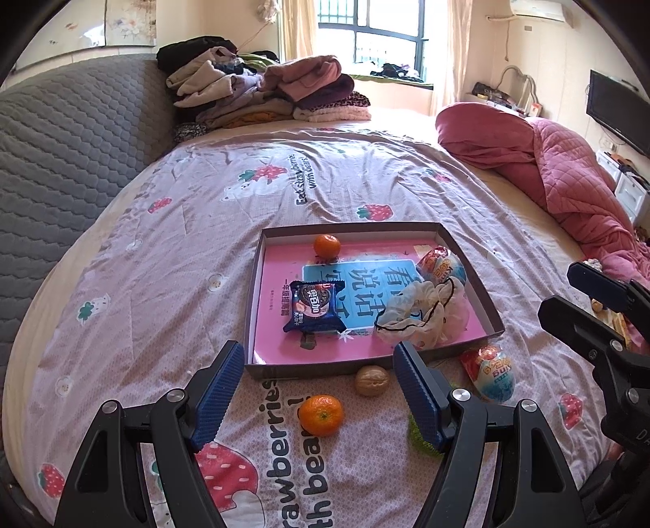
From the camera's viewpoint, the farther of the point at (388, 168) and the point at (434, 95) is the point at (434, 95).
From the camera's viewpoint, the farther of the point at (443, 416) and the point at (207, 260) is the point at (207, 260).
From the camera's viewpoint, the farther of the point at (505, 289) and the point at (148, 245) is the point at (148, 245).
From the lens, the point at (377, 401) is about 9 inches away.
